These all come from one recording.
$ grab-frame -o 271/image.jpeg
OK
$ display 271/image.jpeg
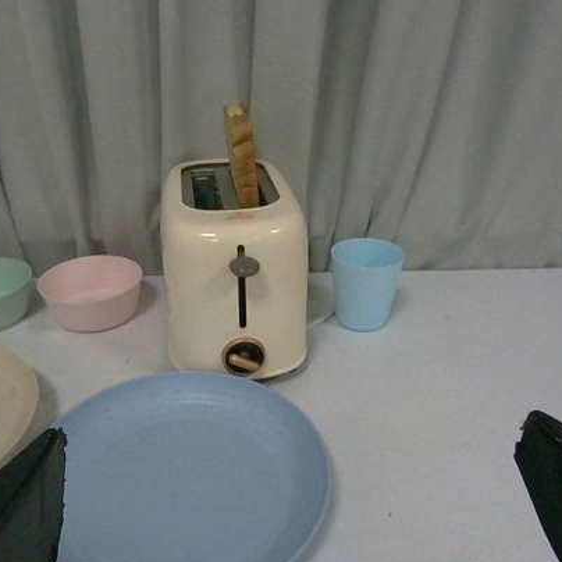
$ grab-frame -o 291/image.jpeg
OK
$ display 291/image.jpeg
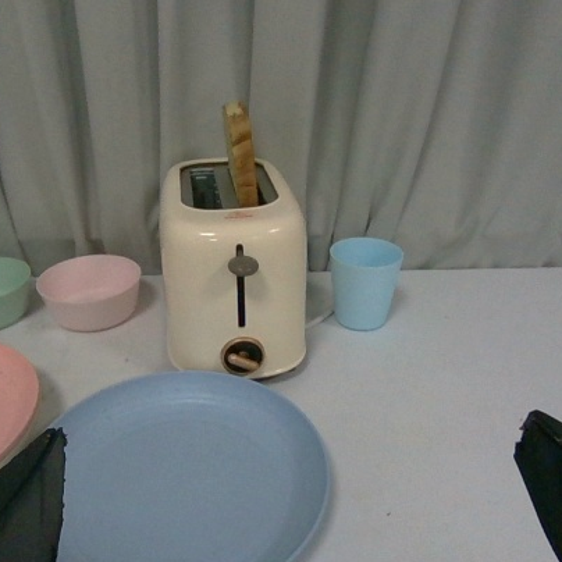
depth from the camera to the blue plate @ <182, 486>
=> Roughly 0.419 m.
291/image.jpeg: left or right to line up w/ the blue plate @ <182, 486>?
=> Left.
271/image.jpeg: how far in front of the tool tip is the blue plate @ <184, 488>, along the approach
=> Roughly 0.216 m.
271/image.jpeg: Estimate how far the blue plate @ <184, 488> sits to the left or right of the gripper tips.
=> 0.039 m left.
